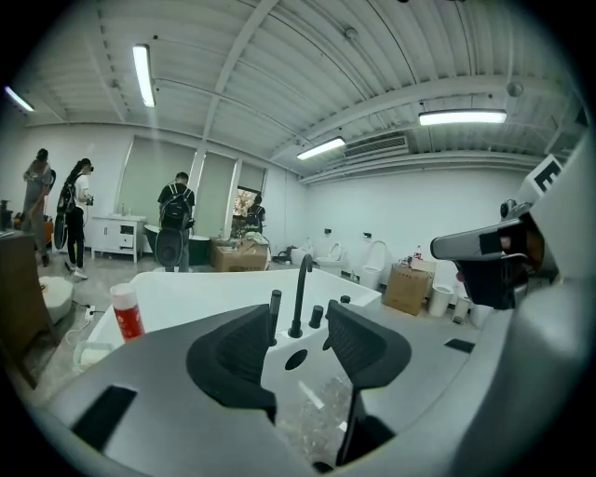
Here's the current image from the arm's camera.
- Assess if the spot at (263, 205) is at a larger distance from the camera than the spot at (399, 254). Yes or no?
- Yes.
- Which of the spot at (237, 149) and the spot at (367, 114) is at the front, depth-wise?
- The spot at (367, 114).
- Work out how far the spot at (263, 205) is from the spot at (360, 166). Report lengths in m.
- 3.95 meters.
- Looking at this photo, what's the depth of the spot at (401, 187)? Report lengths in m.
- 3.78 meters.
